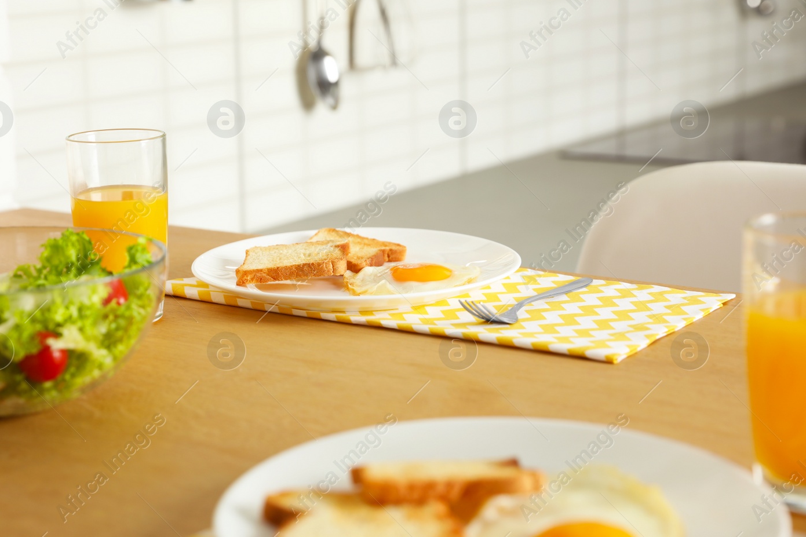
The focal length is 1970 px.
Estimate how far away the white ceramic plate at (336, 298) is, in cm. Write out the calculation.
Edge pixels: (194, 275), (519, 255)
Physical size ≈ 24.2 cm
Size in pixels = sqrt((519 - 194)^2 + (275 - 255)^2) = 326 px
Distance from the camera = focal length * physical size / size in pixels = 1970 * 24.2 / 326 = 146.2 cm
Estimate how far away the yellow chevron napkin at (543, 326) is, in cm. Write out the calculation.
Edge pixels: (175, 279), (662, 337)
Physical size ≈ 34.3 cm
Size in pixels = sqrt((662 - 175)^2 + (337 - 279)^2) = 490 px
Distance from the camera = focal length * physical size / size in pixels = 1970 * 34.3 / 490 = 137.9 cm
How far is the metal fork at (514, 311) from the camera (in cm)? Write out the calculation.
Edge pixels: (462, 306), (591, 282)
Physical size ≈ 9.1 cm
Size in pixels = sqrt((591 - 462)^2 + (306 - 282)^2) = 131 px
Distance from the camera = focal length * physical size / size in pixels = 1970 * 9.1 / 131 = 136.8 cm
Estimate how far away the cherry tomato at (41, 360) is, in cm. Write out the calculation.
Edge pixels: (56, 335), (29, 379)
Physical size ≈ 3.1 cm
Size in pixels = sqrt((56 - 29)^2 + (379 - 335)^2) = 52 px
Distance from the camera = focal length * physical size / size in pixels = 1970 * 3.1 / 52 = 117.4 cm
